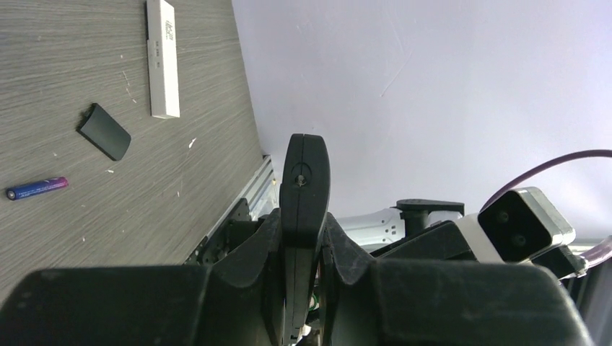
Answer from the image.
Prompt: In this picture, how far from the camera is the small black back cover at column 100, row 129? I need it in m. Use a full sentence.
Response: From the lens, the small black back cover at column 100, row 129 is about 0.326 metres away.

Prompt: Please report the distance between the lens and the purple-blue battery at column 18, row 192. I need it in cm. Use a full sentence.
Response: The purple-blue battery at column 18, row 192 sits 24.6 centimetres from the camera.

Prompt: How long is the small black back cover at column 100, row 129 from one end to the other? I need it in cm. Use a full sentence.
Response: Lengthwise, the small black back cover at column 100, row 129 comes in at around 5.5 centimetres.

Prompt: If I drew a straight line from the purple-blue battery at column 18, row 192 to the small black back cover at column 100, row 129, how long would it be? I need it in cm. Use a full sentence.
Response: The direct distance between the purple-blue battery at column 18, row 192 and the small black back cover at column 100, row 129 works out to 10.2 centimetres.

